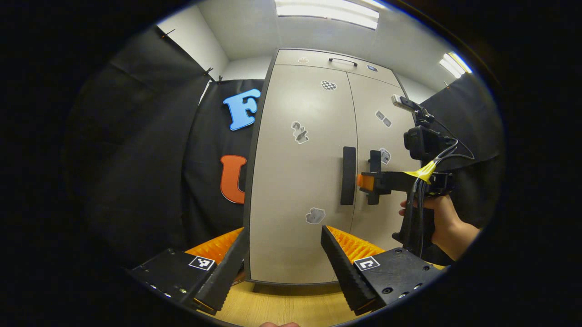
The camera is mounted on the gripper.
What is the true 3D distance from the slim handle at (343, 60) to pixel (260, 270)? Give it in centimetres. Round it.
About 80 centimetres

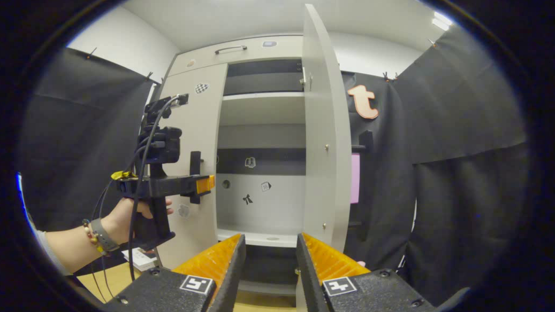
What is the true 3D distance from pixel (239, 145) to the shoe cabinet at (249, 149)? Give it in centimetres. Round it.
About 5 centimetres

